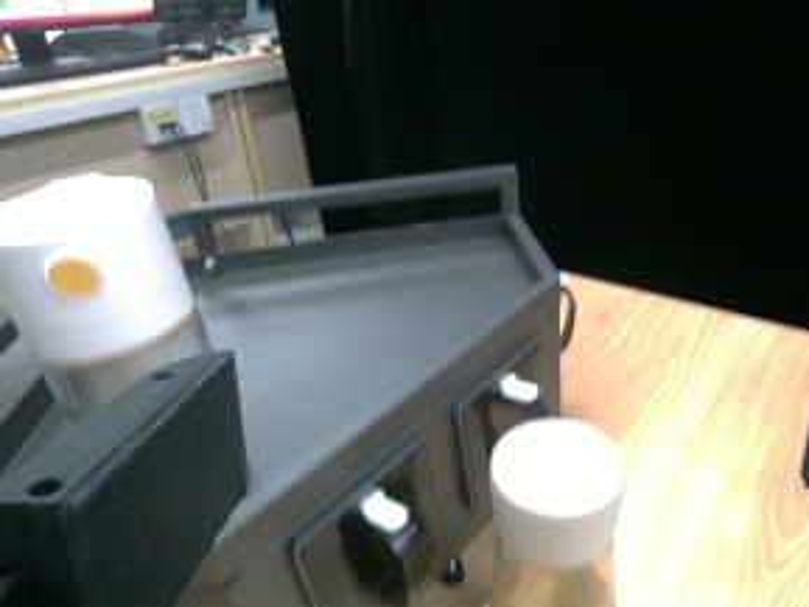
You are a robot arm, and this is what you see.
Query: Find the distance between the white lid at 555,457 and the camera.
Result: 0.265 m
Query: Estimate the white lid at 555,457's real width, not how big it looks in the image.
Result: 0.051 m
